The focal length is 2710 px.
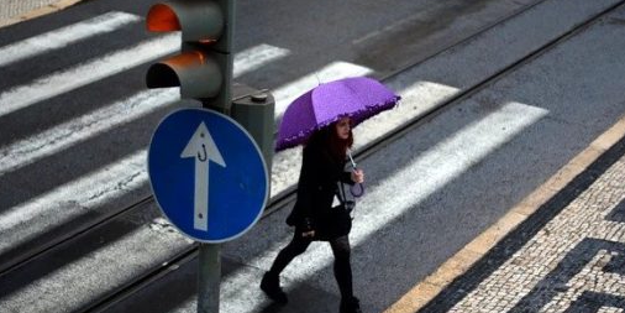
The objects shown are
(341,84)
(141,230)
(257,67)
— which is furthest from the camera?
(257,67)

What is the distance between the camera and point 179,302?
811 inches

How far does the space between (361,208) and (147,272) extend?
3.32 m

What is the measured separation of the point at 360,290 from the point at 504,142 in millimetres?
6126

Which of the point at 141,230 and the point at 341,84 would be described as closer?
the point at 341,84

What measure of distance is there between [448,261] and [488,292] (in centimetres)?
119

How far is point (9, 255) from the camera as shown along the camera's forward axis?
21.6m

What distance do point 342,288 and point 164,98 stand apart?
9.06m

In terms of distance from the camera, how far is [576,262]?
71.6ft

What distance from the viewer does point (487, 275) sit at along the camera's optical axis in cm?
2153

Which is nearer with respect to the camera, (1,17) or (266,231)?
(266,231)

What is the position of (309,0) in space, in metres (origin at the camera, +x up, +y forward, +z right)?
(2.05, 35.74, -0.04)

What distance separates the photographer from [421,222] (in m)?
23.6

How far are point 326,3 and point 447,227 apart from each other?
486 inches

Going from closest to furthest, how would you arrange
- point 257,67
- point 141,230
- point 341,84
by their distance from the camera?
point 341,84
point 141,230
point 257,67

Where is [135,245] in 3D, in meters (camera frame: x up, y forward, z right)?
(-0.73, 22.29, -1.46)

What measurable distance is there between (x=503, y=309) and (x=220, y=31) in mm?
8391

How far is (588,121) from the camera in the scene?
92.8 feet

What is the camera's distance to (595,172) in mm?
25556

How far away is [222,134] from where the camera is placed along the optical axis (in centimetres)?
1247

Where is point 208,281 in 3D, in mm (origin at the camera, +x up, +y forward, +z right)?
(-602, 13079, -504)

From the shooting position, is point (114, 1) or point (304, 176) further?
point (114, 1)

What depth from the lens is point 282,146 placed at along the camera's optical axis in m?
19.1
